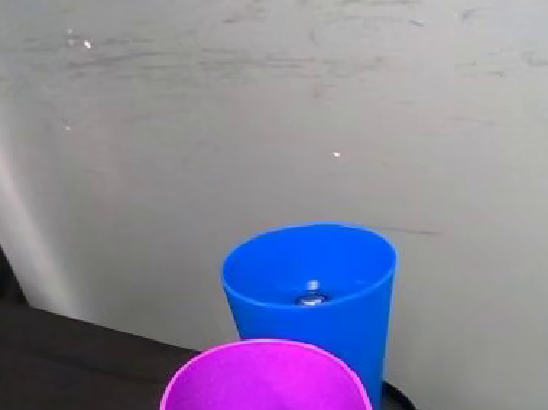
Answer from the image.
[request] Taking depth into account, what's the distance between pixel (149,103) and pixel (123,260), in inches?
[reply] 11.8 inches
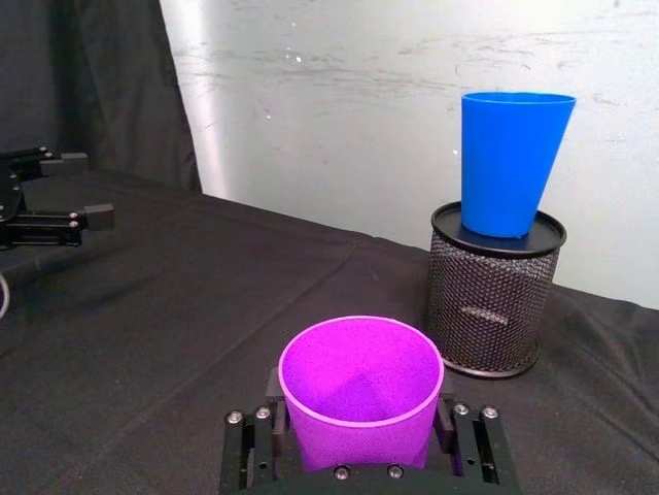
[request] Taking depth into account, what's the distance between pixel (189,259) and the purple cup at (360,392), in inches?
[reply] 12.6 inches
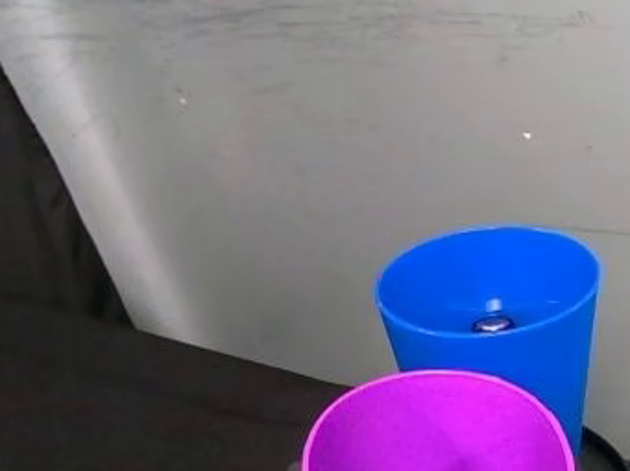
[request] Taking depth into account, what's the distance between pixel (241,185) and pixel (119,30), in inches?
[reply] 8.6 inches
